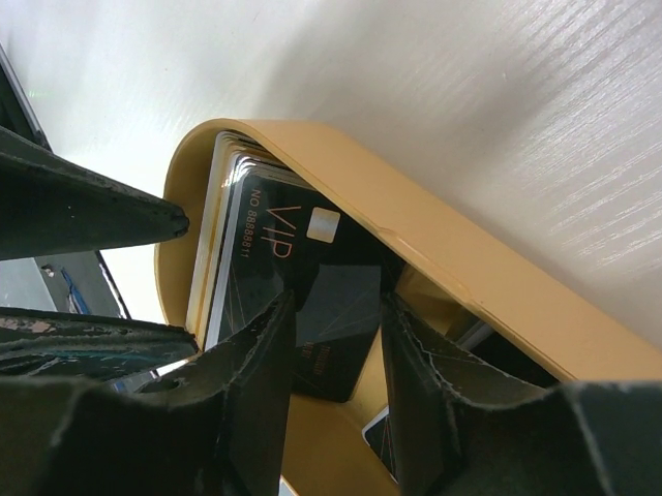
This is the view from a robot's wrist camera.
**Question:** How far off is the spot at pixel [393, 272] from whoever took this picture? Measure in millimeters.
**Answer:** 138mm

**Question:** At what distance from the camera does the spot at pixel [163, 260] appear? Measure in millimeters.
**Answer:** 166mm

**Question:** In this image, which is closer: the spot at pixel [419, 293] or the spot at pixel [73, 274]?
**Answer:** The spot at pixel [419, 293]

